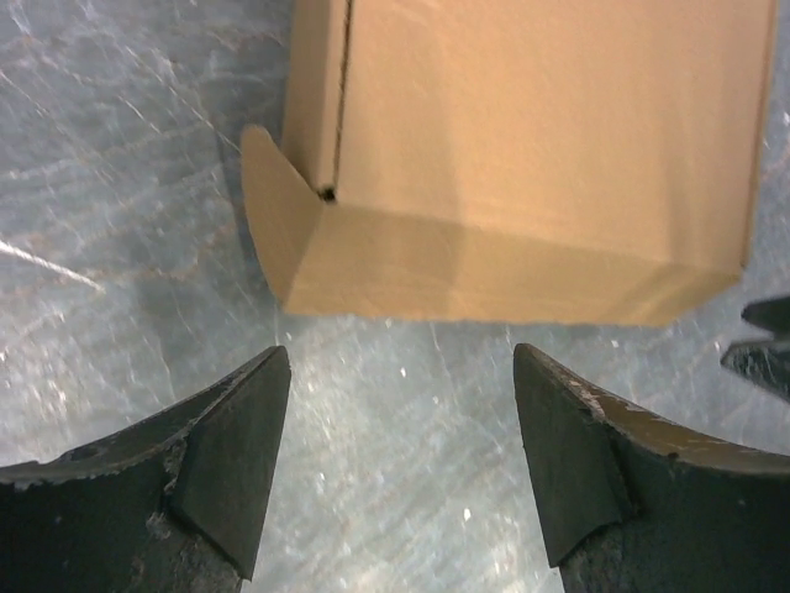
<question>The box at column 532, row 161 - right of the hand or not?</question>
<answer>yes</answer>
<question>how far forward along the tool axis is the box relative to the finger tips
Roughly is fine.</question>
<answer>Around 0.08 metres forward.</answer>
